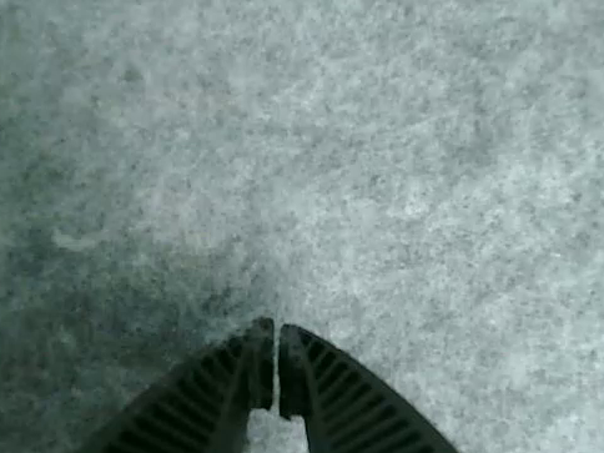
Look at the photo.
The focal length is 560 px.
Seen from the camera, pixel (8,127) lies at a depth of 14.3 cm.
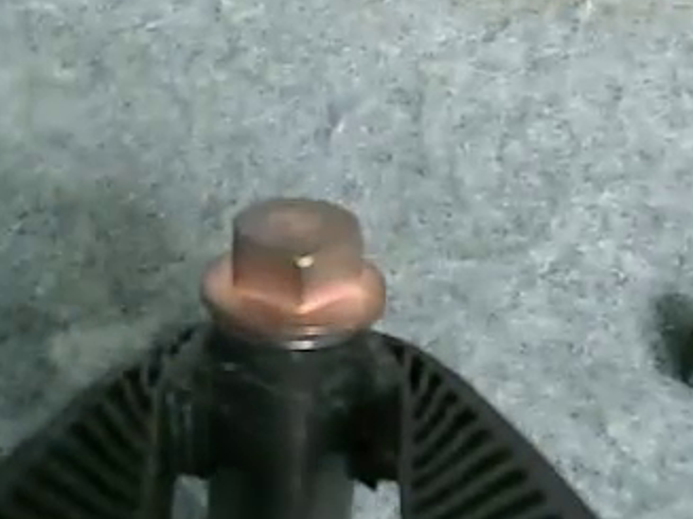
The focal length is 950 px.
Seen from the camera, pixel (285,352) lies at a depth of 10.8 cm.
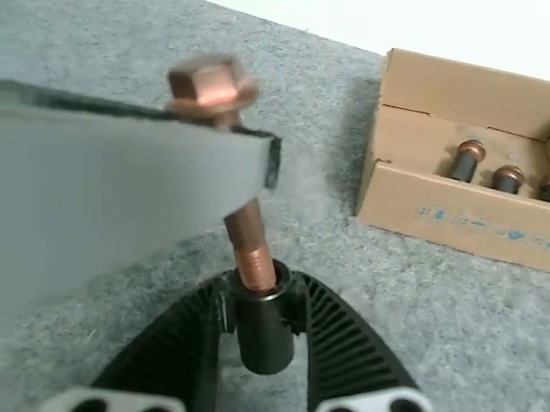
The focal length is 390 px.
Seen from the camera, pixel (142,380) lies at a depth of 7.8 cm.
